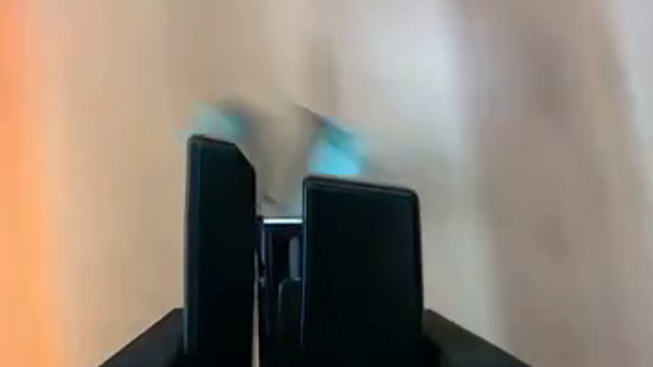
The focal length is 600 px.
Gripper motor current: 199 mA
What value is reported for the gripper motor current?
199 mA
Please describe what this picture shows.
The picture shows a black two-fingered gripper in front of a heavily blurred beige and brown background, with two blurry light-blue patches beyond the fingertips and an orange area along the left edge.
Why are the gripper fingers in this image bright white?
The gripper fingers are not white; they are black.
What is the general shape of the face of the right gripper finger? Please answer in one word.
Rectangular
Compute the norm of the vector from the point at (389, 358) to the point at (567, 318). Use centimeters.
approximately 10 centimetres
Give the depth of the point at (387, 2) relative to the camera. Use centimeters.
approximately 19 centimetres
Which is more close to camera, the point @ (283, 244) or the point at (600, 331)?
the point @ (283, 244)
